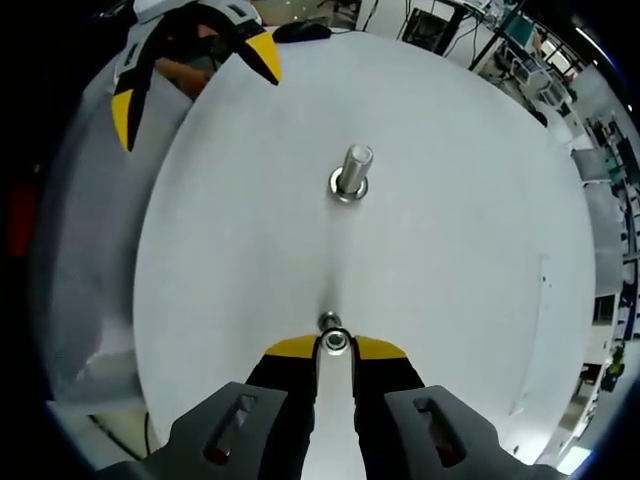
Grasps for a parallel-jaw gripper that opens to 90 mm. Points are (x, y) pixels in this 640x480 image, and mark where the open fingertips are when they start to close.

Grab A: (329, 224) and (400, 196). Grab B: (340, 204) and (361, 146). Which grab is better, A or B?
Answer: B

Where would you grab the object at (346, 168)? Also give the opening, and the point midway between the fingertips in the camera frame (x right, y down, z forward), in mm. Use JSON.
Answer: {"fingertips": [[328, 166], [375, 185]], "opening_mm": 41, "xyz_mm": [20, -55, 164]}

